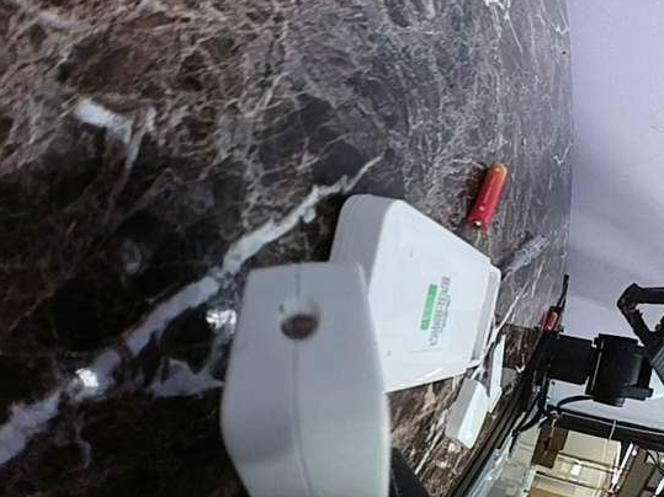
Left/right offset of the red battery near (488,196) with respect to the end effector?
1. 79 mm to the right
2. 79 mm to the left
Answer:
1
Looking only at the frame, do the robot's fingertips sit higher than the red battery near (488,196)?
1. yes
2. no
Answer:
2
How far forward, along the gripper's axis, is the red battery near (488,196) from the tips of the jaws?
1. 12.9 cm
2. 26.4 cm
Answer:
1
